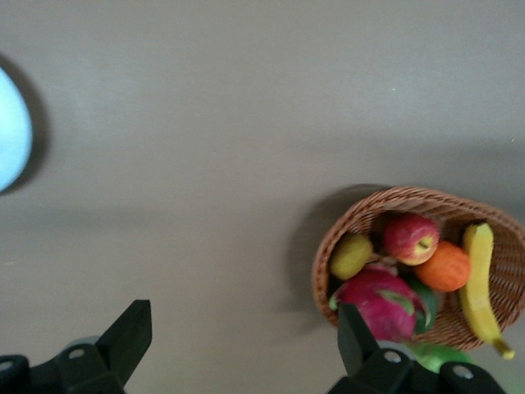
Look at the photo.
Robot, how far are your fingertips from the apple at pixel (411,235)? The apple at pixel (411,235) sits 13.0 in from the gripper's fingertips.
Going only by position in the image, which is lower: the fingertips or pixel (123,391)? Pixel (123,391) is lower in the image.
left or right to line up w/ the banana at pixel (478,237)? To center on the banana at pixel (478,237), the arm must translate right.
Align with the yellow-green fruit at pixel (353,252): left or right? For alignment with the yellow-green fruit at pixel (353,252), the direction of travel is right.
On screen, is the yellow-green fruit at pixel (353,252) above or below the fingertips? In the photo, the yellow-green fruit at pixel (353,252) is above the fingertips.
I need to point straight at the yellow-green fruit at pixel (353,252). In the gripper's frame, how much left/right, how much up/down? The in-plane displacement from the gripper axis to the yellow-green fruit at pixel (353,252) amounts to 5.1 in to the right and 1.2 in down.
